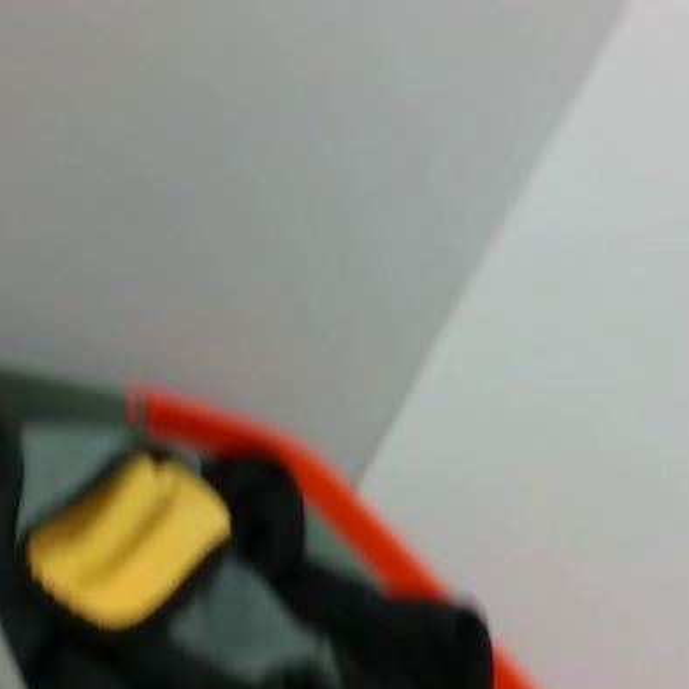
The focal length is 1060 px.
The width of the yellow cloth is 6.1 cm.
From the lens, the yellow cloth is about 49.4 cm away.
